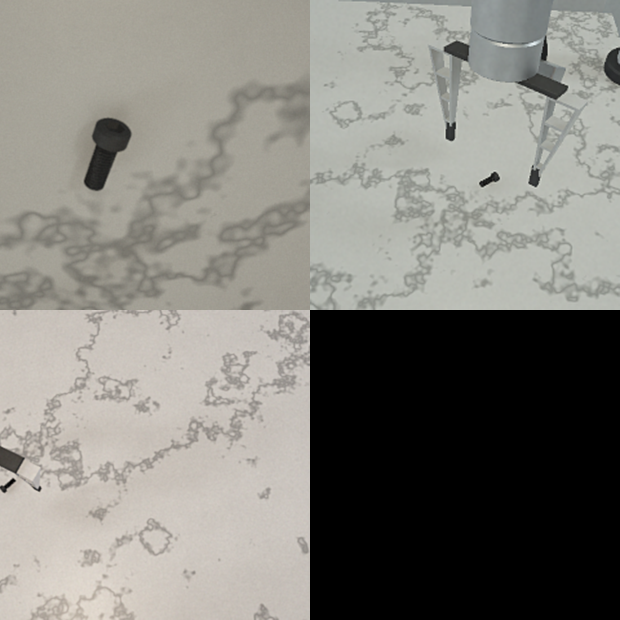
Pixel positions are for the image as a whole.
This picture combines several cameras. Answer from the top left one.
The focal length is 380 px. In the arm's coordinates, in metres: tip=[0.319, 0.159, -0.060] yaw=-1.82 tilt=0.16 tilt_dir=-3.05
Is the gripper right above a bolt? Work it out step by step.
Bolt: pixel (106, 150)
Where the gripper would land: (104, 168)
Gap right in the image ≈ 0.000 m
Gap up in the image ≈ 0.008 m
Image right, in the arm's axes = (cos(yaw), sin(yaw)) = (cos(-1.82), sin(-1.82)) = (-0.247, -0.969)
Image up, in the arm's axes = (-sin(yaw), cos(yaw)) = (0.969, -0.247)
Move = gap right × image right + gap up × image up = 0.000 × (-0.247, -0.969) + 0.008 × (0.969, -0.247) = (0.008, -0.002) m
Target = tip + move = (0.319, 0.159) + (0.008, -0.002) = (0.327, 0.157) m
Distance to move = √(0.008² + (-0.002)²) = 0.008 m
Lined up (within 0.02 m)? 0.008 < 0.02, so yes
